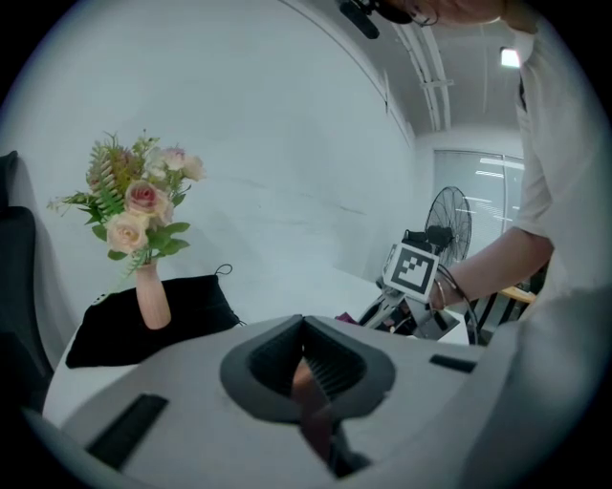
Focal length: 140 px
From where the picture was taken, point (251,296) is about 373 mm away.
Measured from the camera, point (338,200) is 654 mm away.
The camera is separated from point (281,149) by 416 mm.
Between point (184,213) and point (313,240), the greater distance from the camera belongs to point (313,240).
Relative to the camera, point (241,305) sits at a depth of 329 mm.
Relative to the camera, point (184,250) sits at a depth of 306 mm.
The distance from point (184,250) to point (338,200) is 626 mm.
